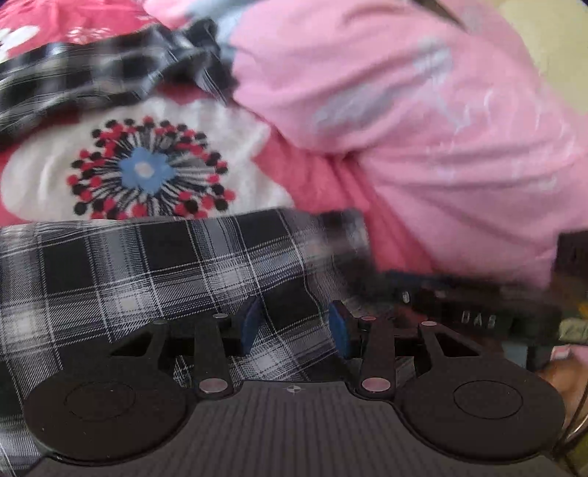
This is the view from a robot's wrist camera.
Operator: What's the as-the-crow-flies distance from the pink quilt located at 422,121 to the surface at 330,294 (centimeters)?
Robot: 14.0
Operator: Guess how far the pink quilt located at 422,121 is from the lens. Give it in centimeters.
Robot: 17.0
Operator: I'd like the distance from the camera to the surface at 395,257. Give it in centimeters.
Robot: 23.8
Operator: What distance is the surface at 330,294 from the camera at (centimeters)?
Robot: 18.1
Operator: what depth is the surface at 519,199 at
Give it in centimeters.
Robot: 15.2
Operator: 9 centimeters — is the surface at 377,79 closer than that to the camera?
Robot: No.
